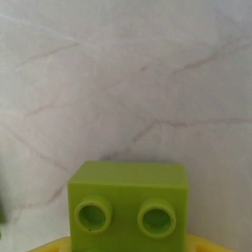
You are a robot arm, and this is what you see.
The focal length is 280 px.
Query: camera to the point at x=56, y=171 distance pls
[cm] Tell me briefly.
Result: 10.3 centimetres, roughly.
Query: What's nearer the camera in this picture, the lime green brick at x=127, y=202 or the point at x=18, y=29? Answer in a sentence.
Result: It's the lime green brick at x=127, y=202.
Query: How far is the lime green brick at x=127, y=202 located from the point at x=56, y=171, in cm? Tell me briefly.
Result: 4.1 centimetres
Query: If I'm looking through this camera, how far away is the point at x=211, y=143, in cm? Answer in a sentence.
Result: The point at x=211, y=143 sits about 9.0 centimetres away.
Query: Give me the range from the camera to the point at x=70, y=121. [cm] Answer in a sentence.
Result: I'd estimate 9.9 centimetres.
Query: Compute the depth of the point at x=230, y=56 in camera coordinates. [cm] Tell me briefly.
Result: 8.5 centimetres from the camera.
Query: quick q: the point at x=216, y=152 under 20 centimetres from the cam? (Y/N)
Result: Y.
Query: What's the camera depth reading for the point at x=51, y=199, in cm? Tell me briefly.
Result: Close to 10.5 centimetres.
